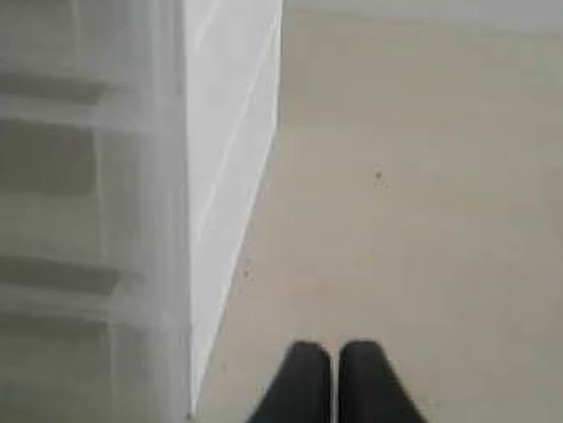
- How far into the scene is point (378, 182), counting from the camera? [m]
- 0.454 m.
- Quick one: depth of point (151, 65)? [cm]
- 23.4 cm.
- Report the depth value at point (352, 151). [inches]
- 18.8 in.
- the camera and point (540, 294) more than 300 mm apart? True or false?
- True.
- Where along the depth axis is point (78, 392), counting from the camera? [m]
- 0.325 m.
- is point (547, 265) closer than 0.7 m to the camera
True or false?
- True.
